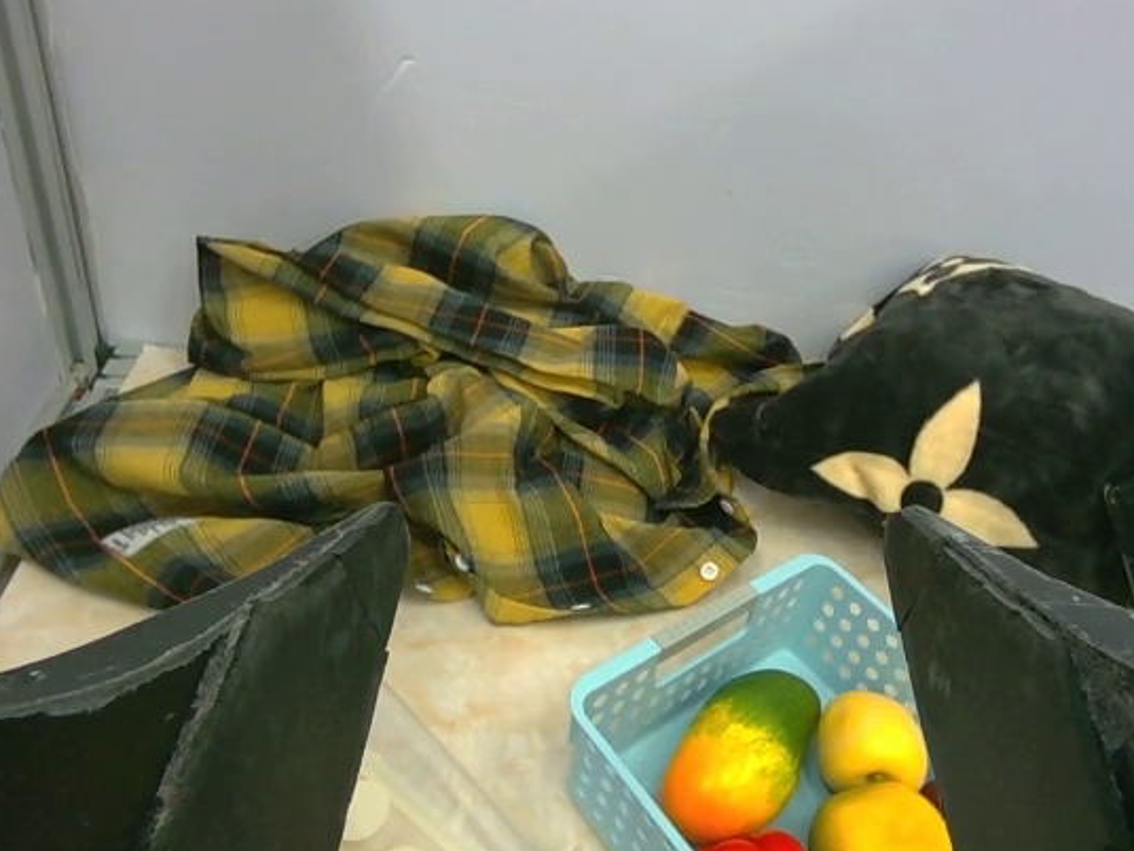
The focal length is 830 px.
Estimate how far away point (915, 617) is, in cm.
13.5
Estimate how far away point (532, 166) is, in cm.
70.2
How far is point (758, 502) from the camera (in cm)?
69.5
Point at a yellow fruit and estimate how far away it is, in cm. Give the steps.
Location: (868, 731)
Edge pixels: (870, 692), (873, 779)
Size in pixels = sqrt((873 - 870)**2 + (779 - 692)**2) = 87 px
Real size ~ 4.8 cm
Distance = focal length * real size / size in pixels = 830 * 4.8 / 87 = 45.8 cm
